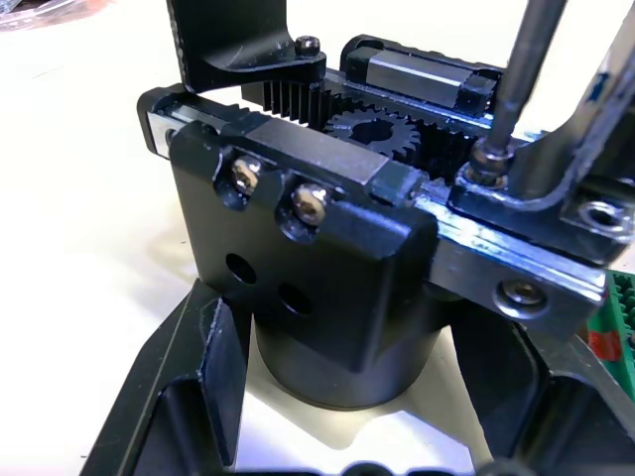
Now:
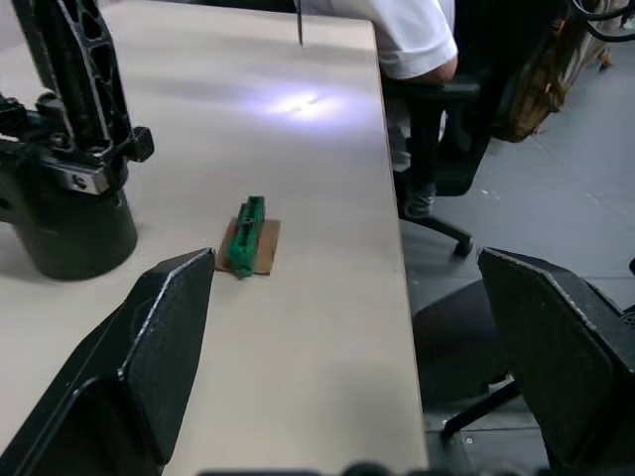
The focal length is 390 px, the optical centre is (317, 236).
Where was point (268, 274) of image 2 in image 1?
out of view
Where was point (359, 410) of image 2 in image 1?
out of view
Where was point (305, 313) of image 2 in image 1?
out of view
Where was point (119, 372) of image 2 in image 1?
on the gripper
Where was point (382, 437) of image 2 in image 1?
out of view
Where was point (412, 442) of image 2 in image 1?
out of view
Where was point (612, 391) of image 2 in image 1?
on the gripper
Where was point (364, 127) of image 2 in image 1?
out of view
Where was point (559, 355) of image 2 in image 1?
on the gripper
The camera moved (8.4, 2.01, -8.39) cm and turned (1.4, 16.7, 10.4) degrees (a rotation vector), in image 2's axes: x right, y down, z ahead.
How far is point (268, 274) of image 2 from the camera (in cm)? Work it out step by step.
Same point in image 1: out of view, so can't triangulate
Depth by eye ≈ 18.5 cm
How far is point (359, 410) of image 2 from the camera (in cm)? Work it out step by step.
Same point in image 1: out of view, so can't triangulate
Depth by eye ≈ 14.3 cm
